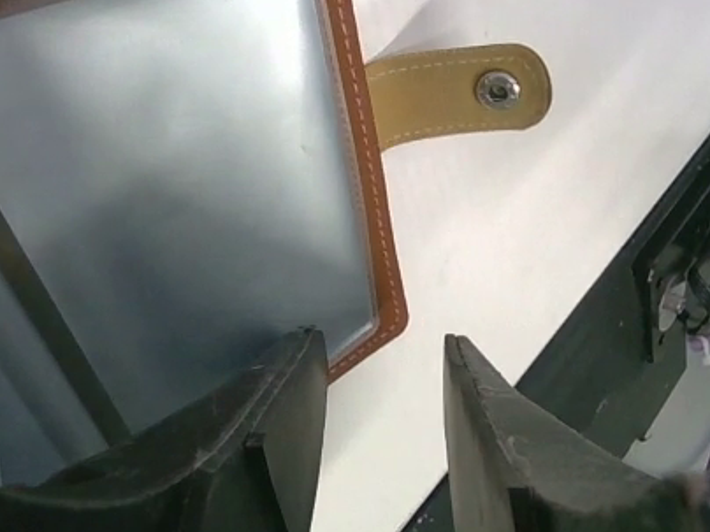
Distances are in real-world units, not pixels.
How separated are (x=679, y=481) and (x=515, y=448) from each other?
0.05 meters

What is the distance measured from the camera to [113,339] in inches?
5.00

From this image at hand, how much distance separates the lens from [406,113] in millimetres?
159

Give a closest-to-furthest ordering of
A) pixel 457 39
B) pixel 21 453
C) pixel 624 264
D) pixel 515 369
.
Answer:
pixel 21 453, pixel 457 39, pixel 515 369, pixel 624 264

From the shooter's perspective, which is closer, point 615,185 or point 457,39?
point 457,39

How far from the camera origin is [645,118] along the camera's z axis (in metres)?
0.26

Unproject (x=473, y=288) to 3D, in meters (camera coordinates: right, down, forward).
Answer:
(0.037, 0.007, 0.215)

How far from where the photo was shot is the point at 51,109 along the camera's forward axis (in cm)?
10.8

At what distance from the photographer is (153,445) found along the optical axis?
0.279ft

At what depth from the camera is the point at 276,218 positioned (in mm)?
142

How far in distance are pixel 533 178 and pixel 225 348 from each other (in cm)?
12.2

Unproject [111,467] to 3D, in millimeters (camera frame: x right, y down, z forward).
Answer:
(-26, 22, 76)

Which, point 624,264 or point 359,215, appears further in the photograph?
point 624,264

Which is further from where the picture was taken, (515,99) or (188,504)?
(515,99)

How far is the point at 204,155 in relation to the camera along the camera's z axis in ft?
0.41

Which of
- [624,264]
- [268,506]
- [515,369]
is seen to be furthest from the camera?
[624,264]

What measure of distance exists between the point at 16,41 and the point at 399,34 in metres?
0.09

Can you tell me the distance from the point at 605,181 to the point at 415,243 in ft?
0.35

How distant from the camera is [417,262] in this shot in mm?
191

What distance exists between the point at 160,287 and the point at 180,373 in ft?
0.07

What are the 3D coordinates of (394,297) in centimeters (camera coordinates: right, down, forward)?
(1.0, 0.8, 17.4)

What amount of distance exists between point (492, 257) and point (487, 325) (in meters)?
0.02

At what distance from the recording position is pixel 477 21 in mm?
178
